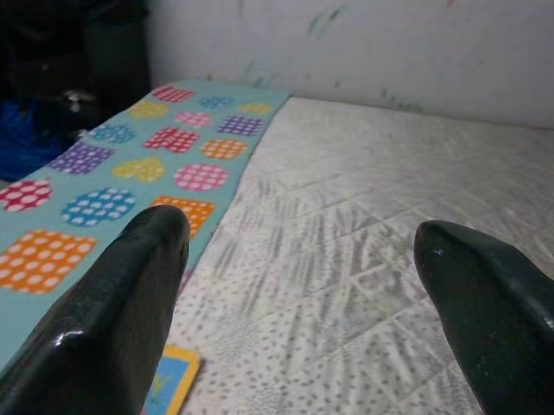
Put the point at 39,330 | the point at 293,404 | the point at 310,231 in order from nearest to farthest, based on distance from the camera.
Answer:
the point at 39,330, the point at 293,404, the point at 310,231

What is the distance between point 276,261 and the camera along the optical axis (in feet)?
2.101

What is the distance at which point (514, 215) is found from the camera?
0.824 metres

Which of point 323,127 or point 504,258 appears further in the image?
point 323,127

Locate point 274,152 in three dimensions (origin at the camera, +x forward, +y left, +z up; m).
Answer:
(1.007, 0.007, 0.154)

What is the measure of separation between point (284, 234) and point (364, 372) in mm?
301

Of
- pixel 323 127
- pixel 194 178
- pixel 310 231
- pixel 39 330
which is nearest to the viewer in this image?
pixel 39 330

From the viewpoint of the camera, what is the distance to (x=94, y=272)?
67mm

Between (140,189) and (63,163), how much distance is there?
0.231m

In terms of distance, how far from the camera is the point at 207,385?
1.459 feet

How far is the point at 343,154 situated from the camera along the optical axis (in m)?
1.023

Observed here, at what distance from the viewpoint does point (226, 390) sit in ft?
1.443

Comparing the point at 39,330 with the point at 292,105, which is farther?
the point at 292,105

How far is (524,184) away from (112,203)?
1.031 metres

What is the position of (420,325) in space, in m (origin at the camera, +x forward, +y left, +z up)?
(0.542, -0.218, -0.179)

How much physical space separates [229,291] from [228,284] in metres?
0.016

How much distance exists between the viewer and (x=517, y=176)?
3.267ft

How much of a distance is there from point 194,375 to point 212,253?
237mm

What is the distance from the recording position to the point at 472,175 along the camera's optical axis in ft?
3.209

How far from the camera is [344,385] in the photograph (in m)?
0.455

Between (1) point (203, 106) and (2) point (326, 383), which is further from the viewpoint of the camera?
(1) point (203, 106)

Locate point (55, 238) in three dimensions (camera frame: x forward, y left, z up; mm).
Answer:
(655, 401, -56)

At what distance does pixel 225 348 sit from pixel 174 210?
17.25 inches
